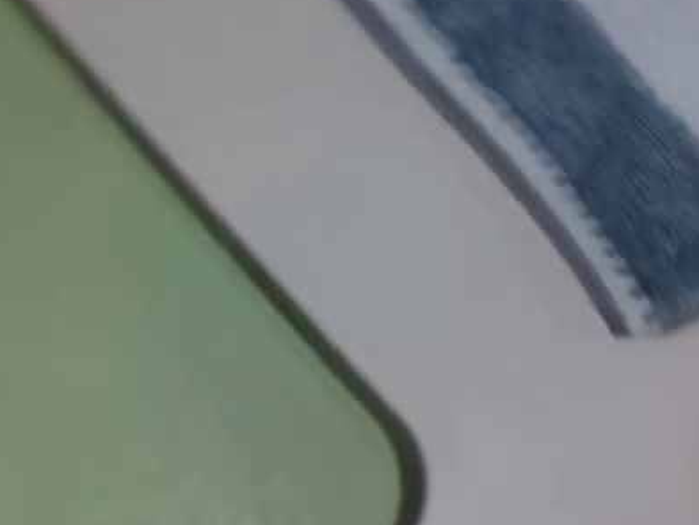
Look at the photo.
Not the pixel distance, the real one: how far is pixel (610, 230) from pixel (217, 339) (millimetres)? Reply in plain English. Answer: Roughly 147 mm.
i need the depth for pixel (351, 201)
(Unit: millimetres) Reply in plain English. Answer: It's 403 mm away.
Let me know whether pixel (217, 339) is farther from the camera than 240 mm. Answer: yes
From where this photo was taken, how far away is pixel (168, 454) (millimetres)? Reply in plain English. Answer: Approximately 397 mm.
